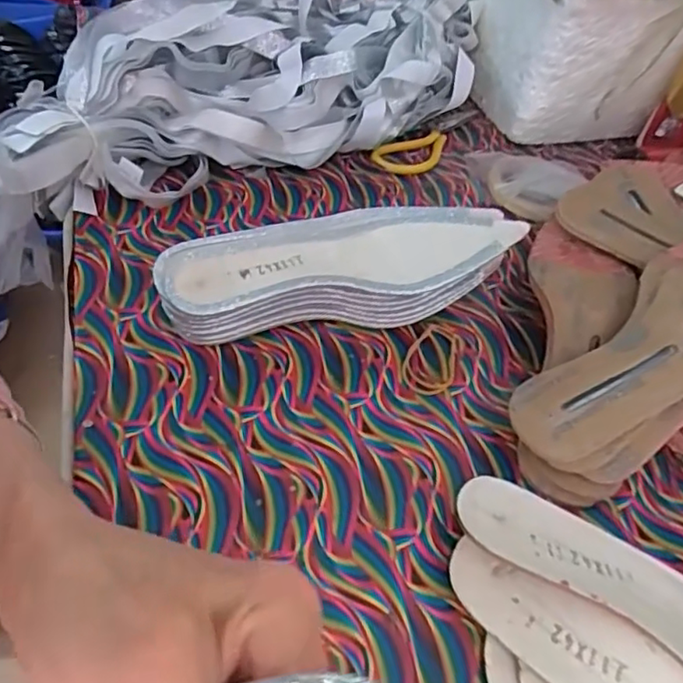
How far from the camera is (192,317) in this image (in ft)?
1.43

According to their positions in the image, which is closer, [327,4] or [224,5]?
[224,5]

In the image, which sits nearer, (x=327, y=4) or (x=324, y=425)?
(x=324, y=425)

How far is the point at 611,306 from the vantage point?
1.703 ft

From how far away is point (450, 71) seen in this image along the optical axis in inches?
27.23

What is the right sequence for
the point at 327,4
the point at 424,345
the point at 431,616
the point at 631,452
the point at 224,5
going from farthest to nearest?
the point at 327,4, the point at 224,5, the point at 424,345, the point at 631,452, the point at 431,616

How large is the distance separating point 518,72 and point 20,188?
1.803ft

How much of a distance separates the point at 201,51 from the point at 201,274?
26.3cm

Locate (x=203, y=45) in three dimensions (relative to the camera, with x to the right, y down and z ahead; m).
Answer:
(-0.139, -0.300, 0.575)

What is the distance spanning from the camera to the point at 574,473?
45.3cm

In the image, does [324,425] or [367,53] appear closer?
[324,425]

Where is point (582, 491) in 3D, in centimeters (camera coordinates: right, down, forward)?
(15.7, 9.6, 45.6)

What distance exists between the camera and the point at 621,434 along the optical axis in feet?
1.48

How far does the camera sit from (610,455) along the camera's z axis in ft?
1.48

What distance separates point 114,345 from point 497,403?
297 mm

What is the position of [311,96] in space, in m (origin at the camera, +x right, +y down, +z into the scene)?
(-0.031, -0.246, 0.590)

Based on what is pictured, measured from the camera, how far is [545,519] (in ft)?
1.37

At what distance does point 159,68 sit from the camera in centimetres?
53.3

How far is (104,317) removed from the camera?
476 mm

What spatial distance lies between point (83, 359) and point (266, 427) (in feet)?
0.48

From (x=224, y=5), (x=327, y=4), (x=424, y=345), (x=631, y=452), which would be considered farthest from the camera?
(x=327, y=4)

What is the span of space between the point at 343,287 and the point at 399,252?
0.180ft

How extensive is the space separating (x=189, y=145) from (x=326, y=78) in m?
0.16
